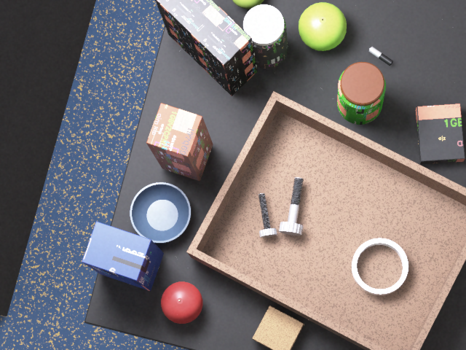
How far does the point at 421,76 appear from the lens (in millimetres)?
2188

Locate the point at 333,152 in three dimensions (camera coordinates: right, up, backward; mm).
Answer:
(168, 39, -2171)

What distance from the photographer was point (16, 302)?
9.424 ft

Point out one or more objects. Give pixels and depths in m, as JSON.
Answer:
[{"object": "box", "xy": [440, 133], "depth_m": 2.141}]

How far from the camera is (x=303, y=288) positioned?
6.995 feet

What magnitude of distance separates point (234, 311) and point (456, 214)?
0.401 m

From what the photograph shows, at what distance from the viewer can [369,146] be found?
209.6 cm

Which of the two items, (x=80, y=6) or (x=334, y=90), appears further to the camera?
(x=80, y=6)

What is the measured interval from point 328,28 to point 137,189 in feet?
1.373

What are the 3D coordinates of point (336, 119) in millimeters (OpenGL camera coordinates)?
(174, 94, -2184)

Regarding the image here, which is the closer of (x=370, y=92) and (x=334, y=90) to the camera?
(x=370, y=92)

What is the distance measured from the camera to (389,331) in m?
2.110

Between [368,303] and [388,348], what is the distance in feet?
0.263

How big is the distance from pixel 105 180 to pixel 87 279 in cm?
22.6

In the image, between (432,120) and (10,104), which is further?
(10,104)

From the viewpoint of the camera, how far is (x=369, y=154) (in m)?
2.151

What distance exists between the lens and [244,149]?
210.8cm

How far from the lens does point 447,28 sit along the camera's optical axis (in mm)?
2201
